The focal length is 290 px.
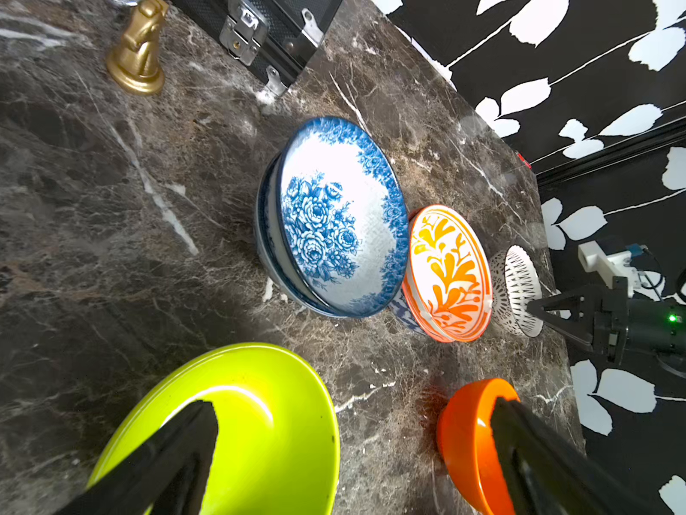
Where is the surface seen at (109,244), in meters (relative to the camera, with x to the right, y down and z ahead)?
(-0.129, -0.007, 0.164)

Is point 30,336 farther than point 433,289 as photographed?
No

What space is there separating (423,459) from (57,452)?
27.0 centimetres

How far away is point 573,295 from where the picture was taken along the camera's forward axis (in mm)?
367

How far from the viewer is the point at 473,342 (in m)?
0.381

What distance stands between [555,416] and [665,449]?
0.256m

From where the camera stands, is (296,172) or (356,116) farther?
(356,116)

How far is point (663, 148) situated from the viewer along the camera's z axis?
2.031 feet

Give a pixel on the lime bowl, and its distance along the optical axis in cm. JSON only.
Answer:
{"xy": [288, 446], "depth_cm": 18.2}

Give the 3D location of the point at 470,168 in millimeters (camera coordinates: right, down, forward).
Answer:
(218, -144, 483)

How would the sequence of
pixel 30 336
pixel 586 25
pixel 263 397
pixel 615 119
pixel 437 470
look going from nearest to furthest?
pixel 30 336, pixel 263 397, pixel 437 470, pixel 586 25, pixel 615 119

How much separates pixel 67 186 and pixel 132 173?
30mm

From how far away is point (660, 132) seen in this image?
606mm

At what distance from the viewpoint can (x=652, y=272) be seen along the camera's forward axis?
1.948 ft

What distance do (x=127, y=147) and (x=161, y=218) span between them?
4.4cm

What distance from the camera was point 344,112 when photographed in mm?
308

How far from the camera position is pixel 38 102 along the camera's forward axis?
156mm

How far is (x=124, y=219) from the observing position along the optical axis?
170 mm
